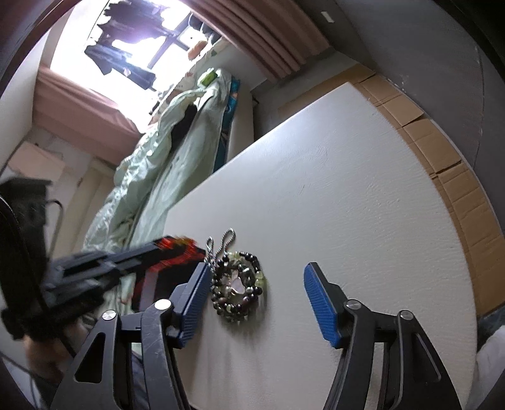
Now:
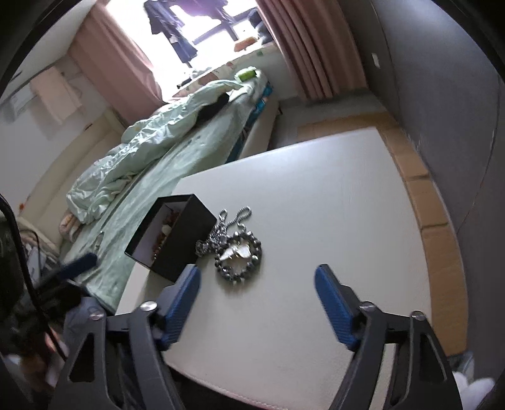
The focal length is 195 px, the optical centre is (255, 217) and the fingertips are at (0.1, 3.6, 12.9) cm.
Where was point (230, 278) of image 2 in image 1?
[232, 319]
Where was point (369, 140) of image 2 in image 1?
[347, 98]
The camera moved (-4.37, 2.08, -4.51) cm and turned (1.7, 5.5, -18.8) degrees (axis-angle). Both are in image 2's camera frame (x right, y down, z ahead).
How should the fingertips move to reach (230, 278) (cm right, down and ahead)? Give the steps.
Match in image 1: (232, 319)
Lens distortion: too large to triangulate
Estimated depth: about 20.3 cm
Right of the camera: about -2.7 cm
Down from the camera: about 6.6 cm
Offset = (right, down, depth) - fingertips = (-2.7, 6.6, 20.3) - (0.1, 3.6, 12.9) = (-2.8, 3.0, 7.4) cm
Would the fingertips close on that exact spot? no
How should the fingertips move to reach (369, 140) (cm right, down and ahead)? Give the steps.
Match in image 1: (347, 98)
Lens distortion: too large to triangulate
Estimated depth: about 23.2 cm
Right of the camera: about 16.7 cm
Down from the camera: about -11.2 cm
Offset = (right, down, depth) - fingertips = (16.7, -11.2, 23.2) - (0.1, 3.6, 12.9) = (16.6, -14.8, 10.3) cm
Would the fingertips close on that exact spot? no
